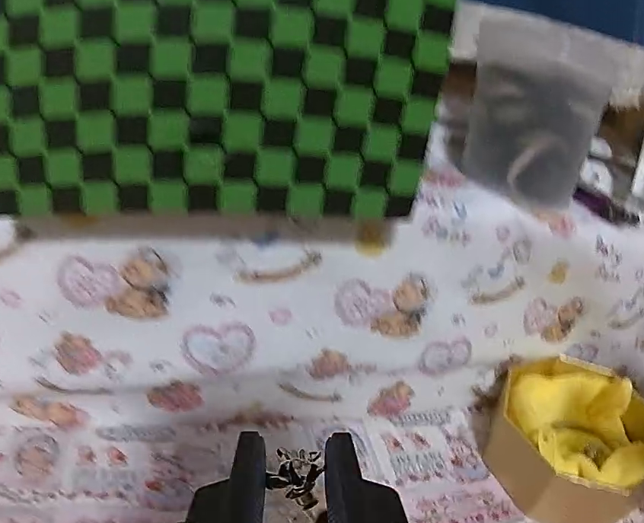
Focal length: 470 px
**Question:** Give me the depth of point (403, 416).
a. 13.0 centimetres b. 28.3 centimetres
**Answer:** b

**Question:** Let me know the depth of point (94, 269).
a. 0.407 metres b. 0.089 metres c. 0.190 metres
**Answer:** c

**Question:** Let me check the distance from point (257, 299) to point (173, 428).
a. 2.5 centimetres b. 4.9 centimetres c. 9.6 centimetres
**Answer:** c

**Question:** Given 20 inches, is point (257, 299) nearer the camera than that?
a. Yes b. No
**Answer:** a

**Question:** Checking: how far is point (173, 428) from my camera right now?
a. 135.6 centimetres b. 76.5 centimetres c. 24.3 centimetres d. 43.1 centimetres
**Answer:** c

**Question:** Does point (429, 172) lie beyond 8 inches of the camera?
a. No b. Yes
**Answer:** b

